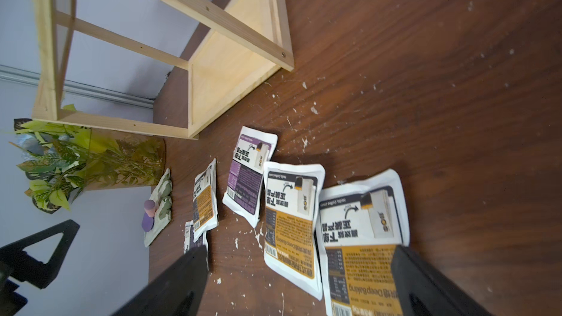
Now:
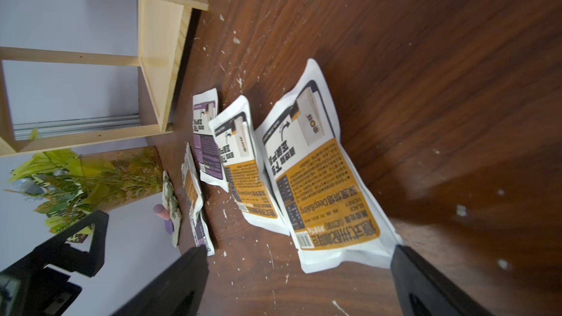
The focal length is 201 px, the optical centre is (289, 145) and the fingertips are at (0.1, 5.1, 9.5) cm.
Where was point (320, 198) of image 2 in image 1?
[375, 286]
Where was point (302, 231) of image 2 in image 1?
[345, 306]
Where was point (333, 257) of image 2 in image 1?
out of view
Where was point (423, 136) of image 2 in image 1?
[478, 272]
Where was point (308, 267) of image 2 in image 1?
out of view
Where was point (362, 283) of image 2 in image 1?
out of view
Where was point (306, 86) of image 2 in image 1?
[382, 188]
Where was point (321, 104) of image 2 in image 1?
[394, 210]
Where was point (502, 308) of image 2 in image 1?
out of view
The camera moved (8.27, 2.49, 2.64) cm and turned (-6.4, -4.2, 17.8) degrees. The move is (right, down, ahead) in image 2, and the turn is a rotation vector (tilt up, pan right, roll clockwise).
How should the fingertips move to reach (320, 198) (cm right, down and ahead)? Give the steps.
Match in image 1: (375, 286)
Lens distortion: small
Corrected for the turn = (375, 286) rotated by (6.4, 4.2, -17.8) degrees = (422, 226)
Parallax in x = 422 - 320 = 102 px
Pixels from centre = 422 - 289 = 133 px
Depth = (focal length × move right - pixels from centre × move ahead) / parallax = (201 × 8.27 - 133 × 2.64) / 102 = (1662.27 - 351.12) / 102 = 1311.15 / 102 = 12.9 cm
Right of the camera ≈ 1.9 cm
Down from the camera ≈ 3.1 cm
From the fingertips = (right, down, depth) - fingertips = (1.9, 3.1, 12.9) - (0.1, 5.1, 9.5) = (1.8, -2.0, 3.4) cm
If I closed now, would that point be between the fingertips? no
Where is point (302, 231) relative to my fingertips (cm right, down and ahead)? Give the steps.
Match in image 1: (345, 306)
Lens distortion: small
Corrected for the turn = (345, 306) rotated by (6.4, 4.2, -17.8) degrees = (398, 251)
Parallax in x = 398 - 302 = 96 px
Pixels from centre = 398 - 289 = 109 px
Depth = (focal length × move right - pixels from centre × move ahead) / parallax = (201 × 8.27 - 109 × 2.64) / 96 = (1662.27 - 287.76) / 96 = 1374.51 / 96 = 14.3 cm
Right of the camera ≈ 0.9 cm
Down from the camera ≈ 5.7 cm
From the fingertips = (right, down, depth) - fingertips = (0.9, 5.7, 14.3) - (0.1, 5.1, 9.5) = (0.8, 0.6, 4.8) cm
If I closed now, would that point be between the fingertips? no
